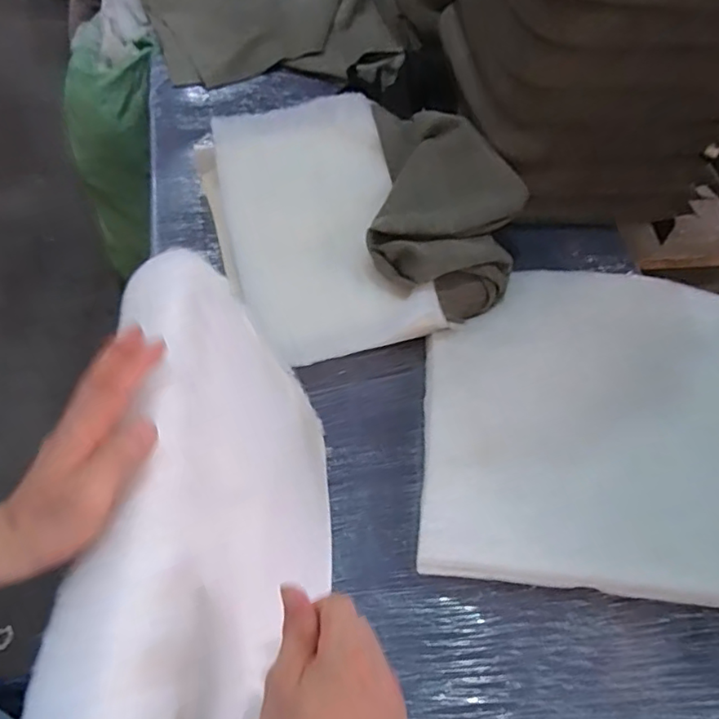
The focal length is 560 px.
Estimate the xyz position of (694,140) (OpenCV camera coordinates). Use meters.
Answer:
(0.560, -0.357, 1.074)

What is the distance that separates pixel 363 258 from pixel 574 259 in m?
0.42

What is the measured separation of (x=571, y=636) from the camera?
71.9cm

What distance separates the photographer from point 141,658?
314 mm

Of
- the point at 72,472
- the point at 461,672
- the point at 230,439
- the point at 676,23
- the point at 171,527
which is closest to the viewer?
the point at 72,472

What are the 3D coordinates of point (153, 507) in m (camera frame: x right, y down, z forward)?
(-0.142, 0.102, 0.364)

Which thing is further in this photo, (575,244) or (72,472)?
(575,244)

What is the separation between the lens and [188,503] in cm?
39.9

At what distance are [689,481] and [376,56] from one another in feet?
3.48

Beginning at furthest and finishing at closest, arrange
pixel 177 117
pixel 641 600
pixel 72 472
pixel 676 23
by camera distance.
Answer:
pixel 177 117
pixel 676 23
pixel 641 600
pixel 72 472

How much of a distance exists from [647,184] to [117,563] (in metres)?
1.12

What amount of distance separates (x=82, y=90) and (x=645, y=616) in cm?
147.5

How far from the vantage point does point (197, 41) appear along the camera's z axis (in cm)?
135.3

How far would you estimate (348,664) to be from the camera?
0.33m

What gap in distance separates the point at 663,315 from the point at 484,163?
14.99 inches

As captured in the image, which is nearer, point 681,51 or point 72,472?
point 72,472

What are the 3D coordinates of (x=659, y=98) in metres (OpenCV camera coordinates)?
(0.458, -0.394, 0.991)

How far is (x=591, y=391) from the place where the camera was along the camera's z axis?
0.87m

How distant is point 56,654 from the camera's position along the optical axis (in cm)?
31.3

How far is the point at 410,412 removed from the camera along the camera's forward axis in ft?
2.90

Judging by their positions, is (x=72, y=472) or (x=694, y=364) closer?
(x=72, y=472)

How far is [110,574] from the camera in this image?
331 millimetres

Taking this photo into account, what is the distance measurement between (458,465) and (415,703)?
322mm
